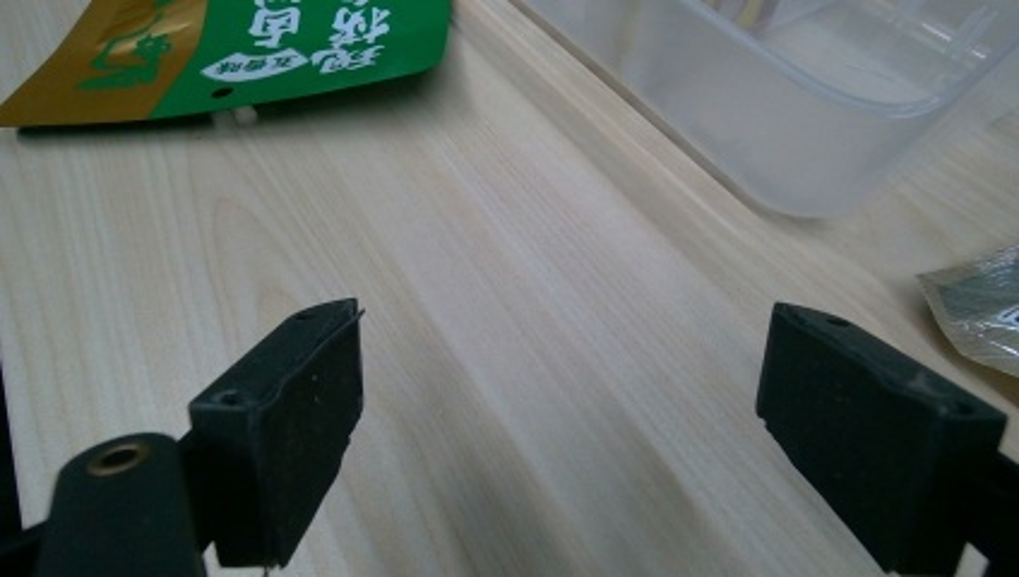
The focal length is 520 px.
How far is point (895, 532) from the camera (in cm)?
6.8
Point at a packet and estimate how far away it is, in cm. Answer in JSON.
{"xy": [157, 58], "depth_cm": 20.9}
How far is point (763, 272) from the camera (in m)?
0.157
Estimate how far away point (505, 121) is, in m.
0.194
